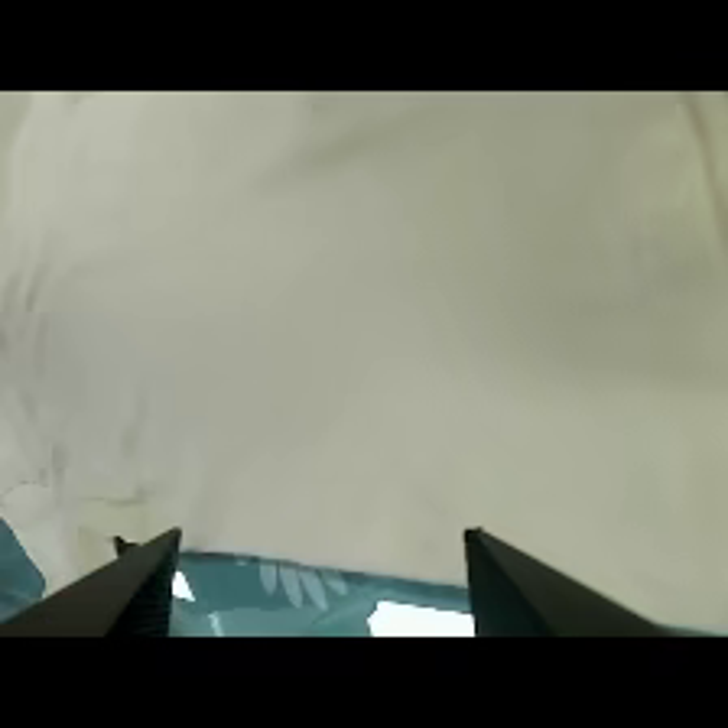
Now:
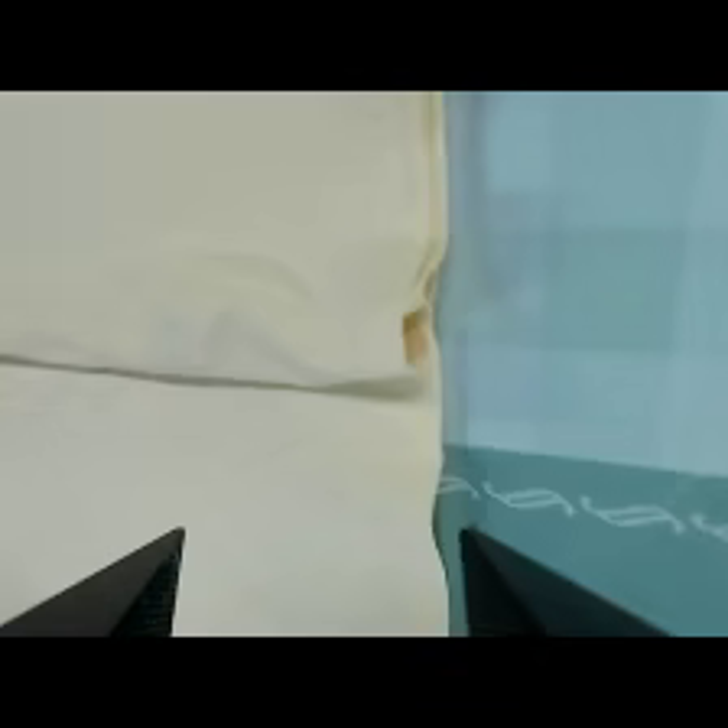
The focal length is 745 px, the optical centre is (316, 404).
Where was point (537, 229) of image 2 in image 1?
out of view
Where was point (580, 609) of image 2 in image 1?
on the gripper
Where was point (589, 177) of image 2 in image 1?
out of view
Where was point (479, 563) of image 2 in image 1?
on the gripper
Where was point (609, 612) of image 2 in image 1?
on the gripper
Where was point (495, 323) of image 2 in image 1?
out of view
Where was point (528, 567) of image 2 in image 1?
on the gripper
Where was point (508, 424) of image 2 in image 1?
out of view
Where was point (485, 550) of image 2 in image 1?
on the gripper
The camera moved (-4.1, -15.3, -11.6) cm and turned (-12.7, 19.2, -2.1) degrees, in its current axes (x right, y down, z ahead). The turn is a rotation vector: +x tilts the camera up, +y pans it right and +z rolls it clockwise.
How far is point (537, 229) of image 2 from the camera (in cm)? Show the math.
In image 1: out of view, so can't triangulate
Estimated depth ~ 23.4 cm
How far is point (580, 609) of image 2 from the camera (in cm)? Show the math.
In image 1: it moves with the camera, so can't triangulate
Estimated depth ~ 14.2 cm
